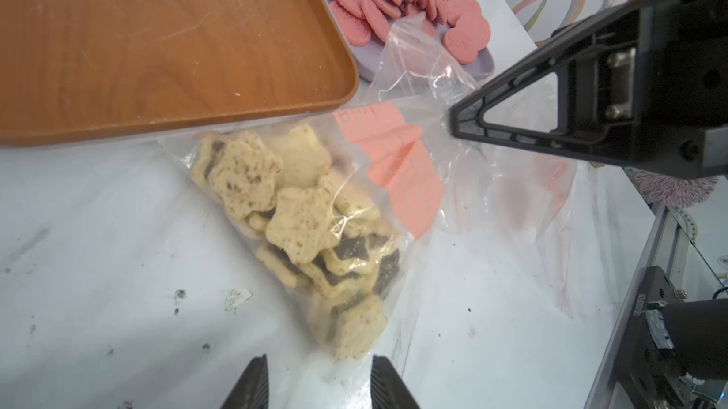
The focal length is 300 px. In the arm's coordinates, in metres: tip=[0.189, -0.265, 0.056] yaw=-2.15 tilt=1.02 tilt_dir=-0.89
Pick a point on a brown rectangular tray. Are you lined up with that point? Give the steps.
Brown rectangular tray: pixel (56, 46)
Spot straight below the gripper: (276, 374)
Offset right in the image: about -0.118 m
Offset up in the image: about 0.128 m
Image right, in the arm's axes = (cos(yaw), sin(yaw)) = (cos(-2.15), sin(-2.15)) = (-0.547, -0.837)
Image up, in the arm's axes = (-sin(yaw), cos(yaw)) = (0.837, -0.547)
Move = offset right * image right + offset up * image up = -0.118 * (-0.547, -0.837) + 0.128 * (0.837, -0.547) = (0.172, 0.029) m
New position = tip + move = (0.189, -0.265) + (0.172, 0.029) = (0.361, -0.236) m
Length of the move = sqrt(0.172^2 + 0.029^2) = 0.174 m
Lined up (within 0.02 m)? 0.174 >= 0.02, so no
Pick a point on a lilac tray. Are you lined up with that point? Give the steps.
Lilac tray: pixel (365, 53)
Spot straight below the gripper: (276, 374)
Offset right in the image: about 0.060 m
Offset up in the image: about 0.223 m
Image right, in the arm's axes = (cos(yaw), sin(yaw)) = (cos(-2.15), sin(-2.15)) = (-0.547, -0.837)
Image up, in the arm's axes = (-sin(yaw), cos(yaw)) = (0.837, -0.547)
Move = offset right * image right + offset up * image up = 0.060 * (-0.547, -0.837) + 0.223 * (0.837, -0.547) = (0.154, -0.172) m
New position = tip + move = (0.189, -0.265) + (0.154, -0.172) = (0.343, -0.437) m
Length of the move = sqrt(0.154^2 + (-0.172)^2) = 0.231 m
Lined up (within 0.02 m)? 0.231 >= 0.02, so no
